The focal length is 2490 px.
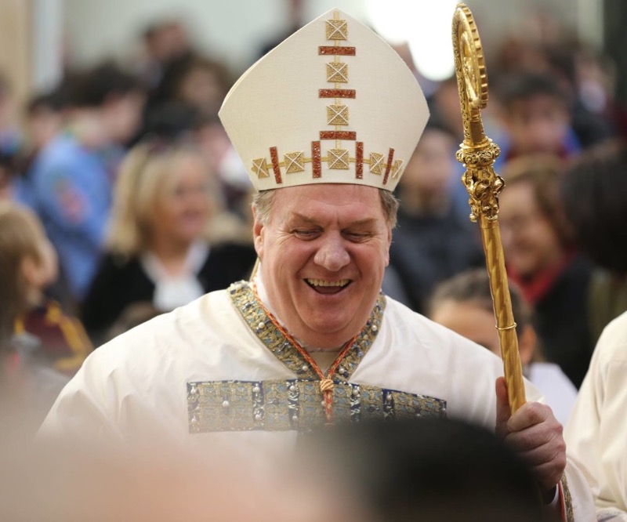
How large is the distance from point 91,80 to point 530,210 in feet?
35.8

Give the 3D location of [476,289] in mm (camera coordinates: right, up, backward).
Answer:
(665, -116, -10141)

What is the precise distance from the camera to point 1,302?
10039 mm

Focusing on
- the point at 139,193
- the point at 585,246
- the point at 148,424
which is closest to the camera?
the point at 148,424

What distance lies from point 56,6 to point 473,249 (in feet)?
51.1

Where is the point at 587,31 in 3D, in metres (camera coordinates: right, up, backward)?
(3.23, 2.71, -29.39)

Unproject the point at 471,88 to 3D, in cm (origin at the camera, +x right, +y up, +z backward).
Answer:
(42, 46, -665)

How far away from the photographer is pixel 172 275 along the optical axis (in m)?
15.3

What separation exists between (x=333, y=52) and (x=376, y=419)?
15.4ft

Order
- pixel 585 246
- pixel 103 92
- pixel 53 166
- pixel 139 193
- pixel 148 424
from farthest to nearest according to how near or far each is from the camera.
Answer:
pixel 103 92 > pixel 53 166 > pixel 139 193 > pixel 585 246 > pixel 148 424

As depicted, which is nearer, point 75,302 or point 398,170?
point 398,170

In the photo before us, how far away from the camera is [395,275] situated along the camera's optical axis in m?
14.9

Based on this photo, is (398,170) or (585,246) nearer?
(398,170)

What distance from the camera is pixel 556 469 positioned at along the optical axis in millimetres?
6449

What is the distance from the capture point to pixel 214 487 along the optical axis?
2.29 meters

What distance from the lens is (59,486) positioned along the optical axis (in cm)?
226

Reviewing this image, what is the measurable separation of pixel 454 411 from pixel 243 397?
2.27 feet

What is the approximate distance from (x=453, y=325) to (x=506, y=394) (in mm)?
3096

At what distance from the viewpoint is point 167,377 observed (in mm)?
7098

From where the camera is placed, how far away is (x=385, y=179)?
733cm

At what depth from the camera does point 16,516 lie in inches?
88.7

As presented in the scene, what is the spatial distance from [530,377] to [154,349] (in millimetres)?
3130

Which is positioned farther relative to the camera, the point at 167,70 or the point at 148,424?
the point at 167,70
